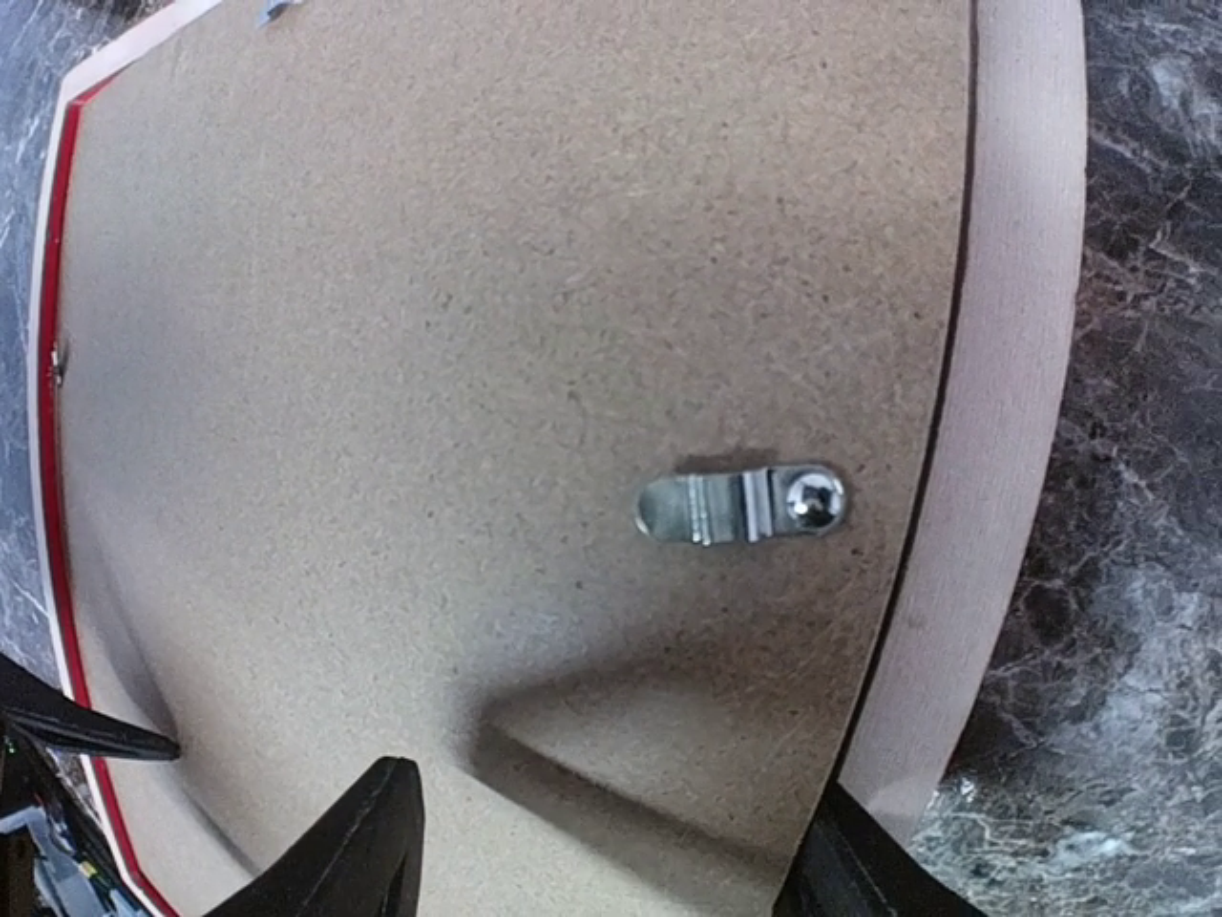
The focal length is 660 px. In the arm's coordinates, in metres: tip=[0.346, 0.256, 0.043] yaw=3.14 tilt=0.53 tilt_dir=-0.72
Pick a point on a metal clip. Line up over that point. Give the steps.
Metal clip: at (760, 505)
Where the gripper would land: (616, 766)
Error right in the image ≈ 0.022 m
Error up in the image ≈ 0.047 m
Image right, in the arm's axes = (cos(yaw), sin(yaw)) = (cos(3.14), sin(3.14)) = (-1.000, 0.002)
Image up, in the arm's axes = (-sin(yaw), cos(yaw)) = (-0.002, -1.000)
Move = error right · image right + error up · image up = 0.022 · (-1.000, 0.002) + 0.047 · (-0.002, -1.000) = (-0.022, -0.047) m
Goal = tip + move = (0.346, 0.256) + (-0.022, -0.047) = (0.324, 0.209) m
Distance to move = √((-0.022)² + (-0.047)²) = 0.052 m
Lined up to begin with (within 0.02 m)? 0.052 ≥ 0.02, so no
